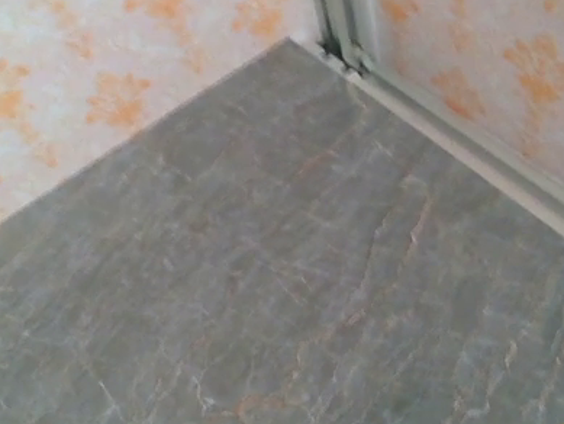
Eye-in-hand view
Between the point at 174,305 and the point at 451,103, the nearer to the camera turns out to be the point at 174,305.
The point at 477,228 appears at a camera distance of 35 centimeters.
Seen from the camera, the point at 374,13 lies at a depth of 49 centimeters.
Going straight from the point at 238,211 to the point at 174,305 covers 8 centimeters.
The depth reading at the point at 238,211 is 40 centimeters.
